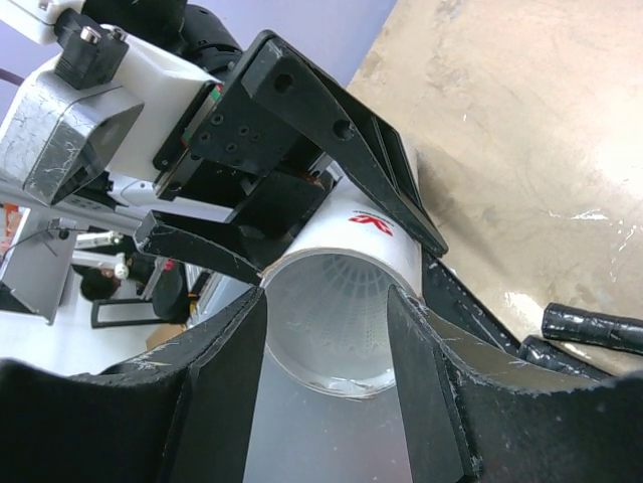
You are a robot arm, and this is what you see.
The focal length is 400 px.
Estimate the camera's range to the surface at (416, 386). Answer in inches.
3.9 inches

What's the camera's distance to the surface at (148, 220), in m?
0.181 metres

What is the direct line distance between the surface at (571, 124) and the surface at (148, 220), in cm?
36.9 centimetres

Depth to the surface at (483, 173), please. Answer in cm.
42.2 centimetres

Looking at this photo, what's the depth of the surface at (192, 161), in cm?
18.3 centimetres

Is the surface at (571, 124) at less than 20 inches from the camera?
yes

